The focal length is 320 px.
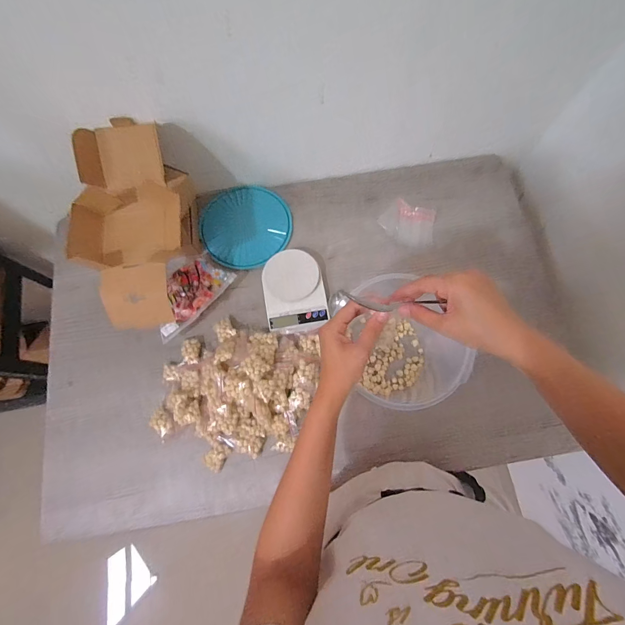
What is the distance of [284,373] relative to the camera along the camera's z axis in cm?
61.7

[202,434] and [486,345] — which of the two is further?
[202,434]

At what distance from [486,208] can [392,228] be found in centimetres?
22.0

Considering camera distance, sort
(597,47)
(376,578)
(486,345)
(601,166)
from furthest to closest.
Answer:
(601,166) → (597,47) → (486,345) → (376,578)

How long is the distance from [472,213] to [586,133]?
0.985 feet

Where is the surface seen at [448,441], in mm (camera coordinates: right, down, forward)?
(269, 254, 624)

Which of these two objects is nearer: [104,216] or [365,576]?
[365,576]

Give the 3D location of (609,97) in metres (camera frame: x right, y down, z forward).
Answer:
(0.595, -0.429, 0.626)

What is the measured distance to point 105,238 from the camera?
55.5cm

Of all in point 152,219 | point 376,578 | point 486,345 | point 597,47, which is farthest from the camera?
point 597,47

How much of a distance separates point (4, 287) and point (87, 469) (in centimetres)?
55.0

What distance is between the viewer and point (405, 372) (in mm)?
654

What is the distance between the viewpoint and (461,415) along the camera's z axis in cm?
62.2

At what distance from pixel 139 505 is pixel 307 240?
2.091 feet

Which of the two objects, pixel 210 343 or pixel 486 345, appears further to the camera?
pixel 210 343

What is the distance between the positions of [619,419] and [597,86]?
2.365ft

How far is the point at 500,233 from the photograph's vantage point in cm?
72.5

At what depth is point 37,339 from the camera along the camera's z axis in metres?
0.908

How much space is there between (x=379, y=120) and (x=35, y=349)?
3.564ft

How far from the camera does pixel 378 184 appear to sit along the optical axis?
77.2 centimetres

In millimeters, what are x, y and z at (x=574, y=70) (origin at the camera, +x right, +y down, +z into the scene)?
(561, -516, 671)

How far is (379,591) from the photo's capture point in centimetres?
23.3

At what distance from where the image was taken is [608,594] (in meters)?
0.218
